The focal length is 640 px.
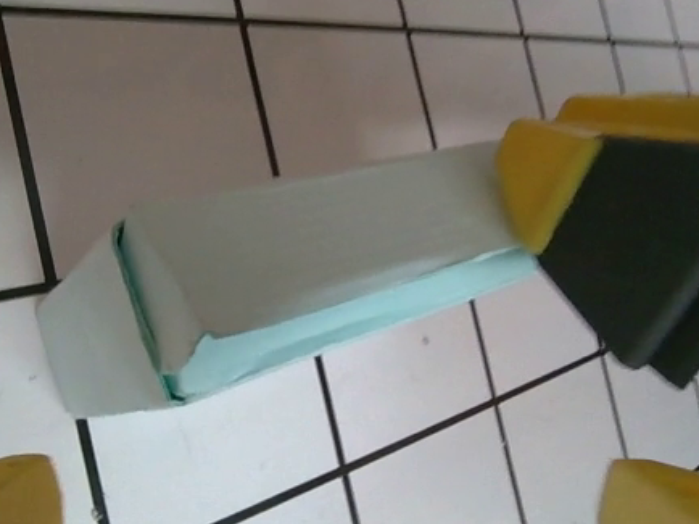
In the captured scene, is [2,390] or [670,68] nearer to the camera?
[2,390]

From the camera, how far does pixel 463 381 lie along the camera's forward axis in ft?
1.062

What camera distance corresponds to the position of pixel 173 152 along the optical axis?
25.0 centimetres

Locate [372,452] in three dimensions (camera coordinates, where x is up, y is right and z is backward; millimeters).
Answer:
(-84, 10, -285)

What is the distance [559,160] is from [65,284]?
138 mm

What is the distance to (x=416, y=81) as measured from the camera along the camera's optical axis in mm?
337

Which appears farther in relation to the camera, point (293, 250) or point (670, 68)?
point (670, 68)

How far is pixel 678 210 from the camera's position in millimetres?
142

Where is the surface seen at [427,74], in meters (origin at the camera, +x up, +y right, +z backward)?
(0.100, 0.042, -0.342)

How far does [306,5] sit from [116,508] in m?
0.231

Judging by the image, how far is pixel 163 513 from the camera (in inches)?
8.92

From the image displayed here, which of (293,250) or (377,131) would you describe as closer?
(293,250)

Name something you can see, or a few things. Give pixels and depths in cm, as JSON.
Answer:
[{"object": "paper box", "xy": [292, 262], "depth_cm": 13.3}]

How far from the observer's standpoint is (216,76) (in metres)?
0.266

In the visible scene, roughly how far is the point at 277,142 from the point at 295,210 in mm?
145

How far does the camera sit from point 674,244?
0.473 ft

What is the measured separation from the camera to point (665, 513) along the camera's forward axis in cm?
8.0

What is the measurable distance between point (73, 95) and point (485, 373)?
234mm
